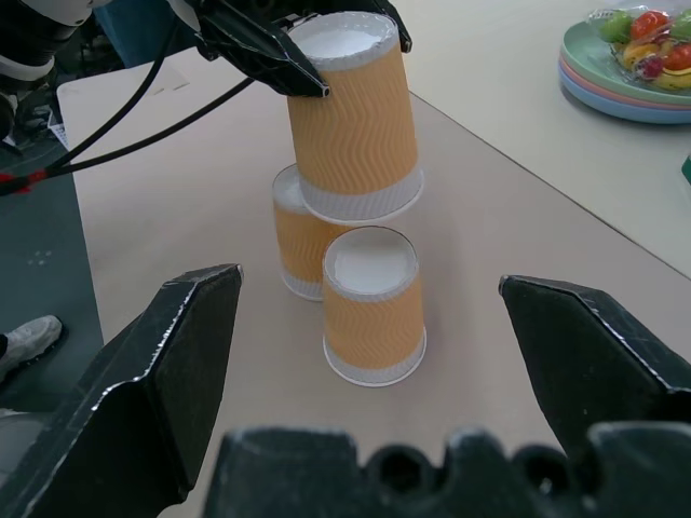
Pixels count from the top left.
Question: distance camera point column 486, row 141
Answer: The camera sees point column 486, row 141 at a depth of 43.8 centimeters.

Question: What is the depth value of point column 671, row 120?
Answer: The camera sees point column 671, row 120 at a depth of 40.6 centimeters.

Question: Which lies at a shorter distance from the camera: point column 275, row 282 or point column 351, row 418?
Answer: Of point column 351, row 418 and point column 275, row 282, the one nearer the lens is point column 351, row 418.

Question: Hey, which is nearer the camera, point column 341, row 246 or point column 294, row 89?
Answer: Out of point column 341, row 246 and point column 294, row 89, closest to the camera is point column 294, row 89.

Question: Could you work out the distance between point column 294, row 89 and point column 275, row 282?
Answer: The Euclidean distance from point column 294, row 89 to point column 275, row 282 measures 17.2 centimeters.

